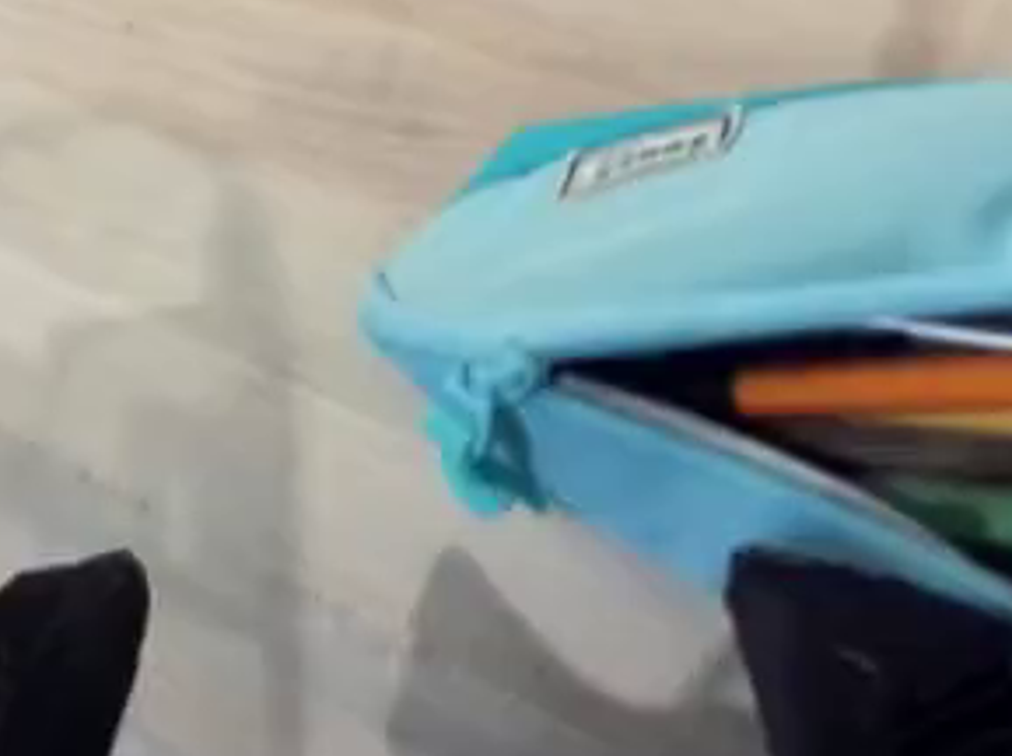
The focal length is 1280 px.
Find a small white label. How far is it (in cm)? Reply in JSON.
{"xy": [667, 148], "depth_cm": 23.6}
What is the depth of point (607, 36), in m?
0.290
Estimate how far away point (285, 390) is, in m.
0.323
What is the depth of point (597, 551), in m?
0.289
